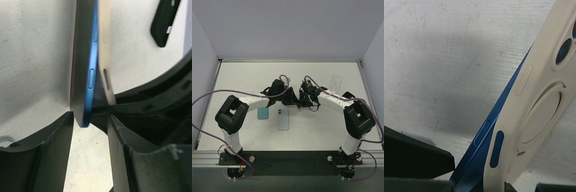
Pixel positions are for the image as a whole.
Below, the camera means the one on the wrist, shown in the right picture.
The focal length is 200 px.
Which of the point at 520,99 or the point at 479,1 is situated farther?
the point at 479,1

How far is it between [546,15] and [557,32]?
0.070m

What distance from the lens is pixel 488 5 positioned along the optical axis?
0.525 feet

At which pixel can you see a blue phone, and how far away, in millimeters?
(484, 139), 120 millimeters

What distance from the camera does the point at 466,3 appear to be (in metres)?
0.166

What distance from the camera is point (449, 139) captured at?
0.693ft

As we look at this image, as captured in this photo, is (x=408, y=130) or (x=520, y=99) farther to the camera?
(x=408, y=130)

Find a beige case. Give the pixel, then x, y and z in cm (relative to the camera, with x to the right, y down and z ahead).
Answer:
(555, 83), at (4.4, -0.7, 11.4)

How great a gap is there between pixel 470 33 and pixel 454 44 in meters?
0.018

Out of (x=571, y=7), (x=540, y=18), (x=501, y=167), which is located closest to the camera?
(x=571, y=7)

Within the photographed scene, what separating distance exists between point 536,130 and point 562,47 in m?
0.063

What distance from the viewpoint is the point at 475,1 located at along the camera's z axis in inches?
6.42

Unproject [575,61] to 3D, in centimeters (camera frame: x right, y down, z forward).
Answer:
(5.8, -2.1, 11.7)

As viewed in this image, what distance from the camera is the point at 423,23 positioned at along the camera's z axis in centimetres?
18.6

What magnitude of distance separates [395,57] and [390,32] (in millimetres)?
25

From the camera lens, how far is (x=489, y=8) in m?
0.161

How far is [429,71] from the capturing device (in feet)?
0.649

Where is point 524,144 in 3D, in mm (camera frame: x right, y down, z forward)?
(30, 32, 131)

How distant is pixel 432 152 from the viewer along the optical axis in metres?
0.137
